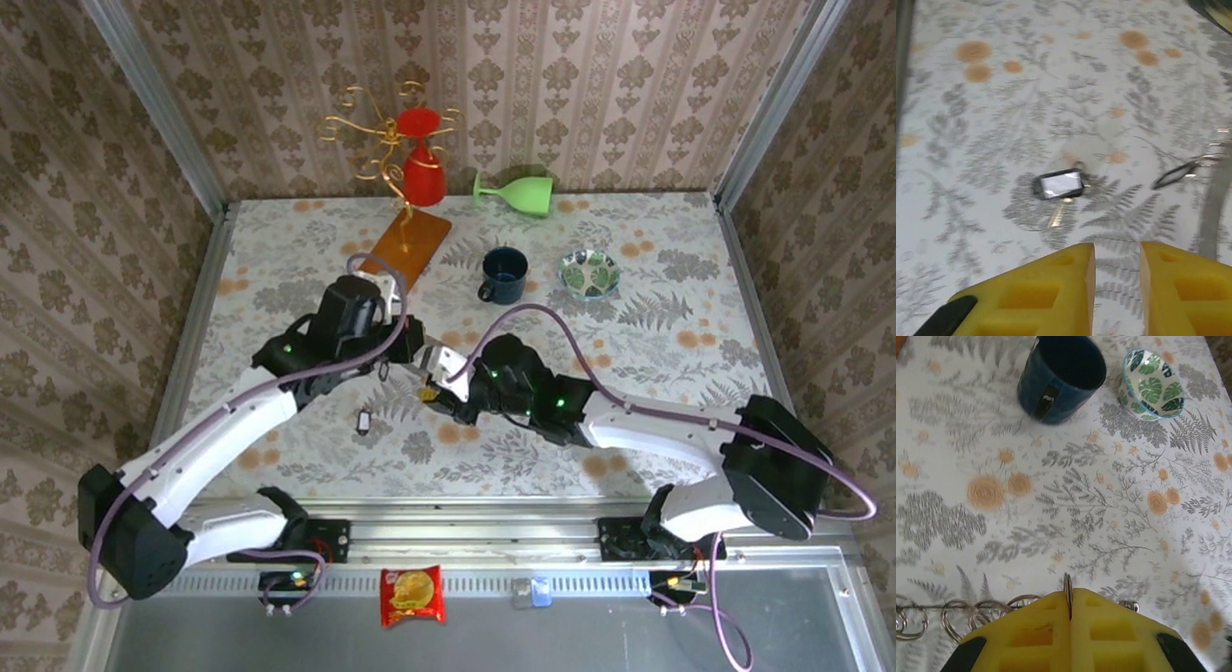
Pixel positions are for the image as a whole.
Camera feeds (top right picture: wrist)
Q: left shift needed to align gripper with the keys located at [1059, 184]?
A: Yes.
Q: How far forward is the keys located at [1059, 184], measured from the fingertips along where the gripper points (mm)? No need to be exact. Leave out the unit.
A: 170
